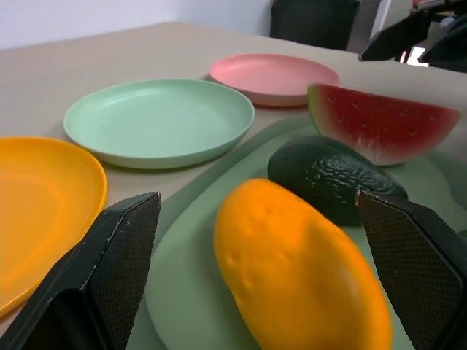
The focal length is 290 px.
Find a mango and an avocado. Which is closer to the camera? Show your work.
Mango: pixel (307, 292), depth: about 10.6 cm
Avocado: pixel (319, 169), depth: about 16.9 cm
Comparison: 10.6 < 16.9
Closer: mango
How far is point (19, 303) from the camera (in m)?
0.15
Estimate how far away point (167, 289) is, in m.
0.15
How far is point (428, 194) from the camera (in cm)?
22.0
